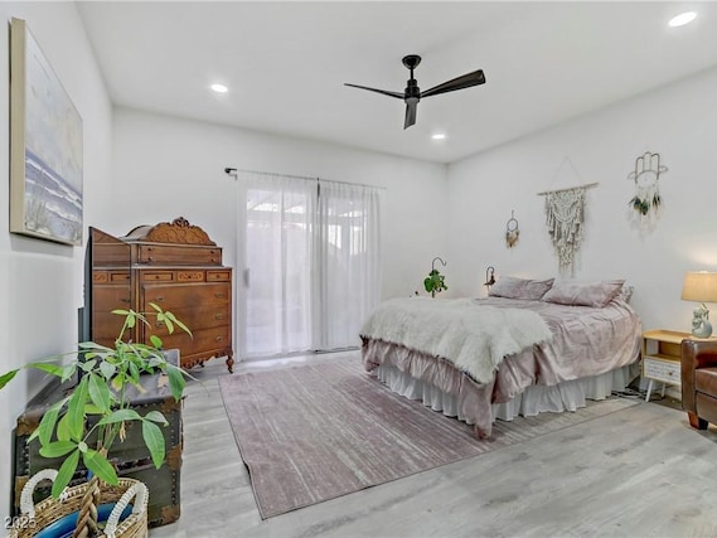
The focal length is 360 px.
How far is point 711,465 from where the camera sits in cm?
203

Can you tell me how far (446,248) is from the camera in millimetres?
6043

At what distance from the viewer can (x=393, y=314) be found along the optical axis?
337cm

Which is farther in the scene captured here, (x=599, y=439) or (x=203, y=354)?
(x=203, y=354)

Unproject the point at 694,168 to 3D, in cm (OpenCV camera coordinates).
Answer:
(300, -90, 313)

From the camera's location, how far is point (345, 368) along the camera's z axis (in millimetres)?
4120

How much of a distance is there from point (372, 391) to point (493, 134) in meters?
3.55

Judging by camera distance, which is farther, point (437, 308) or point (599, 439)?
point (437, 308)

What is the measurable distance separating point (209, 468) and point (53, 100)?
6.83ft

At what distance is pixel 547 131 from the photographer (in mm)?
4438

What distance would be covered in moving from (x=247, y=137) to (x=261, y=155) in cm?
26

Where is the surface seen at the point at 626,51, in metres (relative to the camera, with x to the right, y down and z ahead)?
(2.12, -1.72, 2.78)

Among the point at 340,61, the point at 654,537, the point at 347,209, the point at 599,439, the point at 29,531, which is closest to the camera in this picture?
the point at 29,531

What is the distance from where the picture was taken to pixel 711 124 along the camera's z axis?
3032mm

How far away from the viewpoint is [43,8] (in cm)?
178

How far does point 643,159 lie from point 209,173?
4.68 meters

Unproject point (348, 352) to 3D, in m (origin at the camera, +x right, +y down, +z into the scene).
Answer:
(-0.13, 1.14, 4.96)

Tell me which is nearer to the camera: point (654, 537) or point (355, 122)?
point (654, 537)

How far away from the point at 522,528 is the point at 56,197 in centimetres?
265

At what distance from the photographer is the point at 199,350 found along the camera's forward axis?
3.63 metres

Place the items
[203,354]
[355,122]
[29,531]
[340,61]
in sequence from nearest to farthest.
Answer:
[29,531], [340,61], [203,354], [355,122]

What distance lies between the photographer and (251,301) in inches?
176

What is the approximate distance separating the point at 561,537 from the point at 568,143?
13.4 ft
